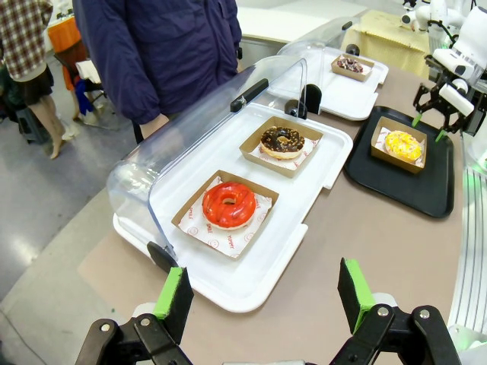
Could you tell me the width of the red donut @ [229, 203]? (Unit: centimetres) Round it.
My estimate is 9 centimetres.
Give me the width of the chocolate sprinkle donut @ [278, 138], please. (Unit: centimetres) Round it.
roughly 9 centimetres
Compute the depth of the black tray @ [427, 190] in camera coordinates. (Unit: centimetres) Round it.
About 51 centimetres from the camera.
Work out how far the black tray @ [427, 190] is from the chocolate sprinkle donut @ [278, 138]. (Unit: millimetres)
I get 352 millimetres.
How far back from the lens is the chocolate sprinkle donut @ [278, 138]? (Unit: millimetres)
Depth: 578 millimetres.
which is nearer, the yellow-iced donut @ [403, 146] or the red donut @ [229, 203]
The red donut is closer to the camera.
